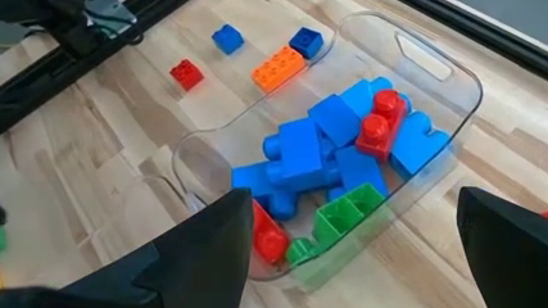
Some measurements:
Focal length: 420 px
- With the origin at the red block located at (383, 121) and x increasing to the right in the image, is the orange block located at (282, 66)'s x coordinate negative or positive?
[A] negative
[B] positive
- A
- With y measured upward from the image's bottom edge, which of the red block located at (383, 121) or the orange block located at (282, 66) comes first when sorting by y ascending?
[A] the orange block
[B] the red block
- B
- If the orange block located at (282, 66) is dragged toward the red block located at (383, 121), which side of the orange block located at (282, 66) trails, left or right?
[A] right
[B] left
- B
